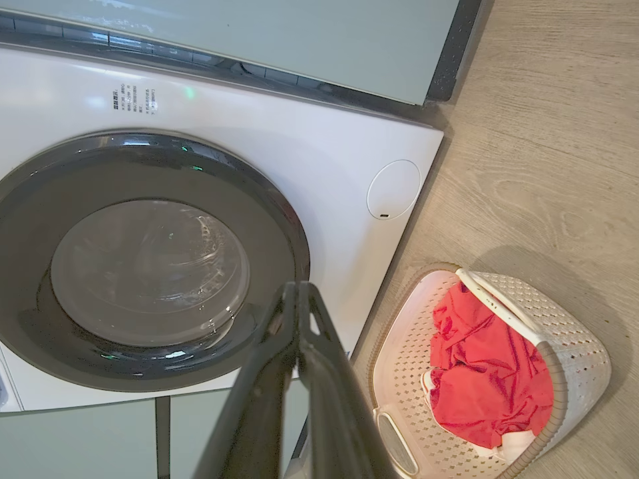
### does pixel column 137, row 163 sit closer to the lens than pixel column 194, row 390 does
Yes.

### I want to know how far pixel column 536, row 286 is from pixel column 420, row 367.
Roughly 218 mm.

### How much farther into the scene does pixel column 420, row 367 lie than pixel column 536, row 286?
Roughly 91 mm.

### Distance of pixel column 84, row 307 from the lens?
Roughly 518 mm.

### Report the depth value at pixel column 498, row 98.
Roughly 535 mm.

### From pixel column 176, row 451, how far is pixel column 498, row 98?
Roughly 1008 mm.

